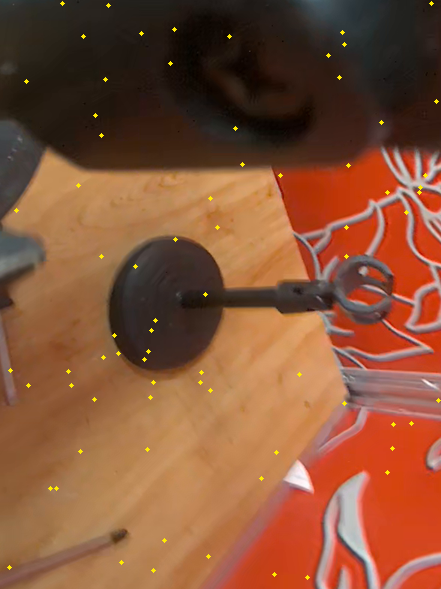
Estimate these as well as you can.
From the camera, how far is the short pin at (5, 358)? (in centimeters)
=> 40.9
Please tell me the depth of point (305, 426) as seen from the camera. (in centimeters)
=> 65.0
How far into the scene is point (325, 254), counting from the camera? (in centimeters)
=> 68.9
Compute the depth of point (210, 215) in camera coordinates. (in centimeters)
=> 54.8
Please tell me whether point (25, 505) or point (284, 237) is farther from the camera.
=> point (284, 237)
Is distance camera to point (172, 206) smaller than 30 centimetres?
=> no
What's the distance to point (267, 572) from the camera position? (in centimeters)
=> 57.8
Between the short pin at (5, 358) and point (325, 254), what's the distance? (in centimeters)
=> 39.8
